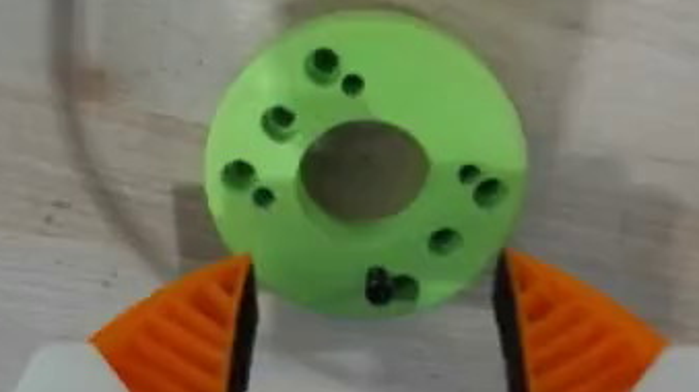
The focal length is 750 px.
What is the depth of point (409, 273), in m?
0.220
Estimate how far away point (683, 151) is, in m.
0.222
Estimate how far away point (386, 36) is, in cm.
18.9
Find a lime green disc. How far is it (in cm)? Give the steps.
Pixel: (374, 223)
Endpoints: (257, 58), (474, 276)
Size in pixels = √((474 - 257)² + (276 - 58)²) = 308 px
Real size ≈ 8.6 cm
Depth = focal length × real size / size in pixels = 750 × 8.6 / 308 = 20.9 cm
